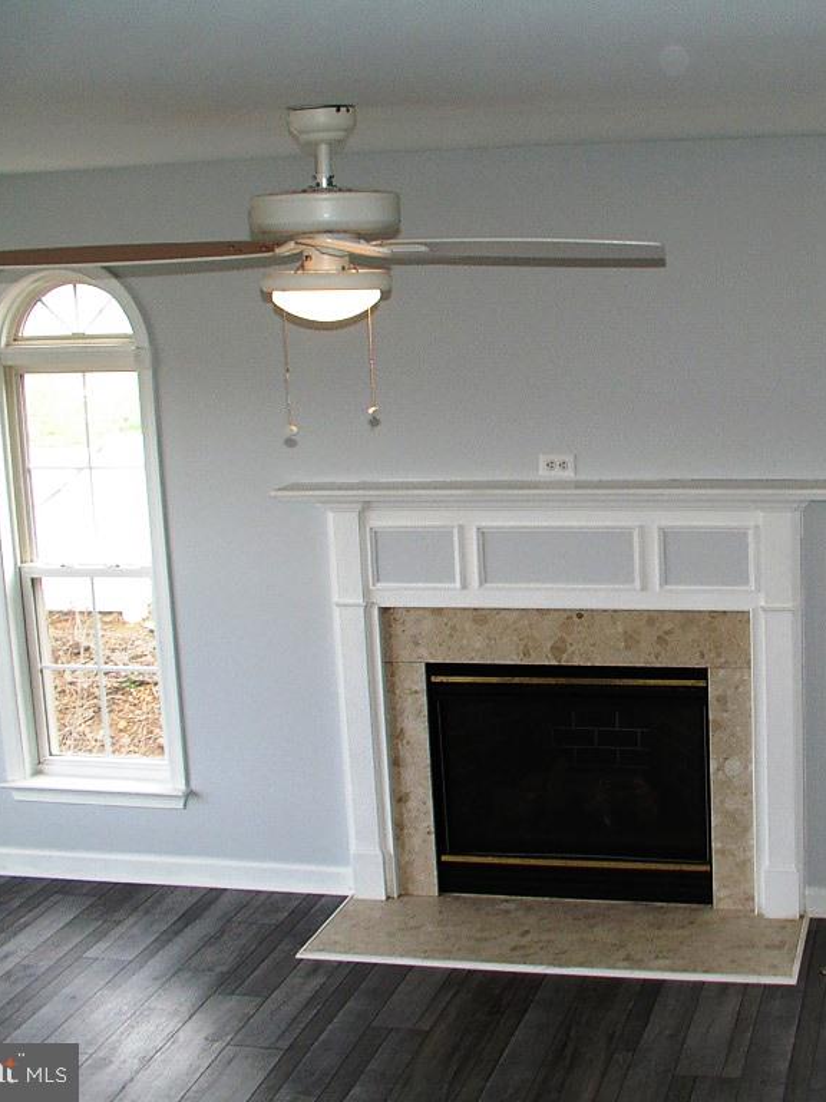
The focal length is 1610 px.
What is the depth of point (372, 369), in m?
3.369
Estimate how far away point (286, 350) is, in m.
3.367
